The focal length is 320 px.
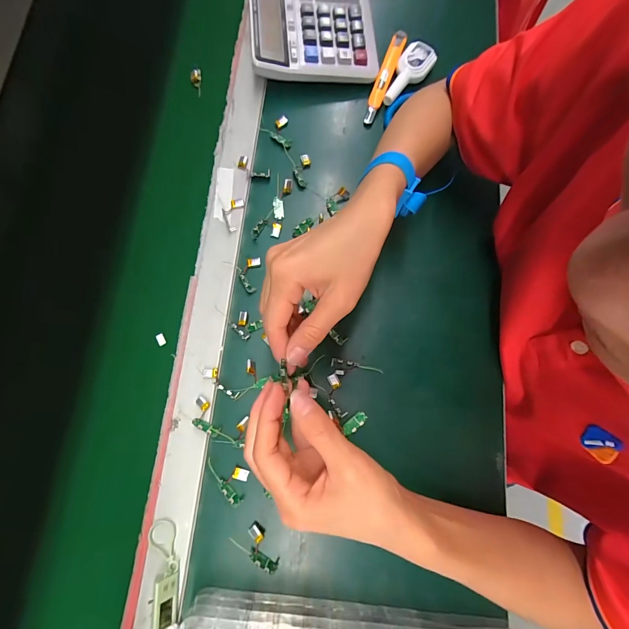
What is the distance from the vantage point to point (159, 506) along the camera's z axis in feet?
1.035

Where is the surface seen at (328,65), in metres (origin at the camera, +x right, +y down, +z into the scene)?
(0.017, -0.299, 0.390)

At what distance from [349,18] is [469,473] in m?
0.544

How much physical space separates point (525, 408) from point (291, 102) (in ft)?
1.457

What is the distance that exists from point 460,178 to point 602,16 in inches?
6.08

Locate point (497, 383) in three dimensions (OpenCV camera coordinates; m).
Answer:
(0.194, 0.073, 0.344)

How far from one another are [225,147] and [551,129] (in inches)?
12.87

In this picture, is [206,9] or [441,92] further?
[206,9]

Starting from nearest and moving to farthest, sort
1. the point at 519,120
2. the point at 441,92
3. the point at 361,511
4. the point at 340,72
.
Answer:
1. the point at 361,511
2. the point at 519,120
3. the point at 441,92
4. the point at 340,72

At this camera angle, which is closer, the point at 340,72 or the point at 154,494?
the point at 154,494

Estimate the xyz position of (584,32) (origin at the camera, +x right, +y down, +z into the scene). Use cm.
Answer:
(17.4, -18.3, 21.0)

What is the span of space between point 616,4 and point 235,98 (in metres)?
0.375

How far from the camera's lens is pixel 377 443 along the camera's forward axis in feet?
1.093

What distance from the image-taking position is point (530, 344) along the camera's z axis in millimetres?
311

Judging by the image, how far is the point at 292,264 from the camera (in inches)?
8.39

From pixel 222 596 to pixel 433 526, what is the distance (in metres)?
0.218

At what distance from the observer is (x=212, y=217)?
38.1 cm

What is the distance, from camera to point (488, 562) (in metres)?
0.237

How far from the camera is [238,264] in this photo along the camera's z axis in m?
0.363

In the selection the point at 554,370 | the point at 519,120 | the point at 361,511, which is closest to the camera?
the point at 361,511

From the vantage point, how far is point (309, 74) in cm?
39.1

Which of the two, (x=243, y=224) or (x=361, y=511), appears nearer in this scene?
(x=361, y=511)

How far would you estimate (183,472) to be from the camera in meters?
0.325
